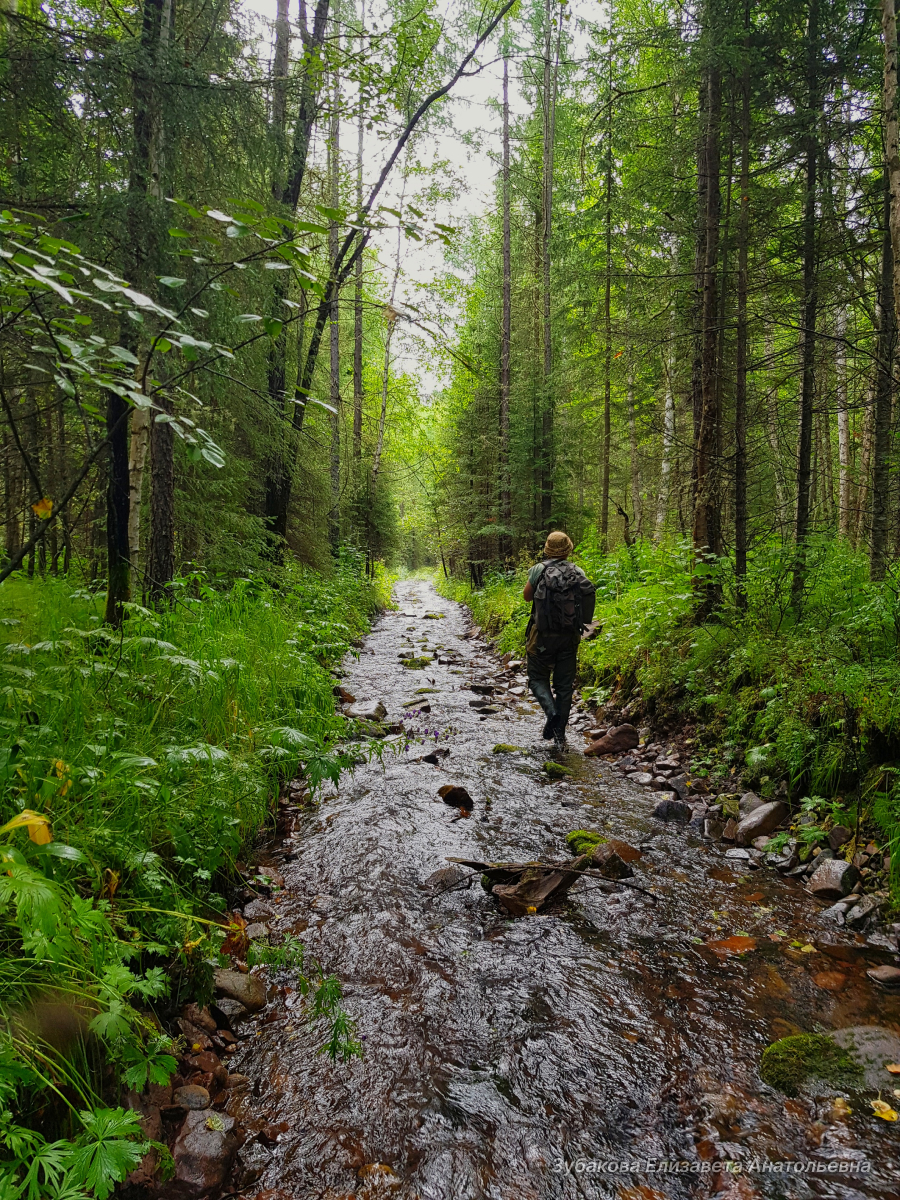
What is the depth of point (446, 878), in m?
4.02
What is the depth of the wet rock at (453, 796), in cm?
530.1
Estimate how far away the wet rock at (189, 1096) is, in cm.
227.9
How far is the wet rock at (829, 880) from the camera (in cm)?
383.4
